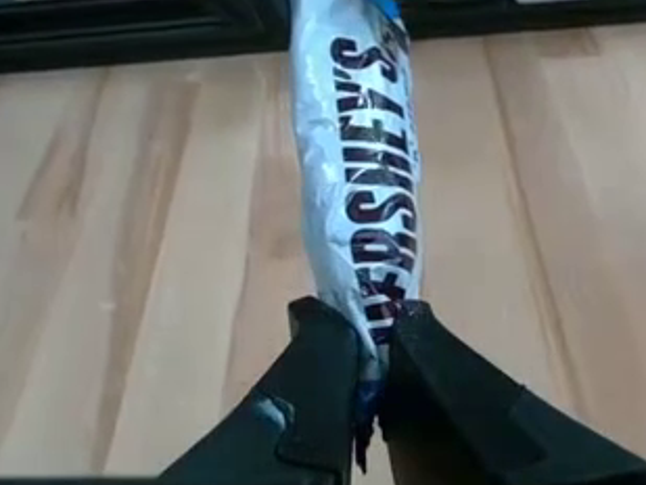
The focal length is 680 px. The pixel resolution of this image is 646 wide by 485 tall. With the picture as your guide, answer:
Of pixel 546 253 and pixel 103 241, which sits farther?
pixel 103 241

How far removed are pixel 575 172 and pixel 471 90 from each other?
9.1 centimetres

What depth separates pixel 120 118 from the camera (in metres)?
0.433

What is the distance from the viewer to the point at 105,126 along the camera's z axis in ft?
1.402

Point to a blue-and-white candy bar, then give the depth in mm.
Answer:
[356,166], 100 mm

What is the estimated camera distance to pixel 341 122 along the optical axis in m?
0.101

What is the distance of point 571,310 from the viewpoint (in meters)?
0.297

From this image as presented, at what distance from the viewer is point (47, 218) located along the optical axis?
372 mm

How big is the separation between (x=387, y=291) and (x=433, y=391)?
0.023m

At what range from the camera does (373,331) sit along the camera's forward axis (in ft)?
0.317

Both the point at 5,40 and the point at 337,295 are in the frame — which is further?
the point at 5,40

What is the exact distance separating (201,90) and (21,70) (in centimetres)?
14.3

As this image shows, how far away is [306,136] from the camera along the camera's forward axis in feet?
0.334

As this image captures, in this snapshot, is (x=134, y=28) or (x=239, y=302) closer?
(x=239, y=302)

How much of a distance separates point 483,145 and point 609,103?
8.2 cm

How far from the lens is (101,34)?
477 mm

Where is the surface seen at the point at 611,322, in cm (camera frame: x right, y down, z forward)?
(12.2, 3.4, 29.0)

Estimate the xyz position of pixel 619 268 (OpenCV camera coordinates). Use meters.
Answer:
(0.134, 0.012, 0.310)
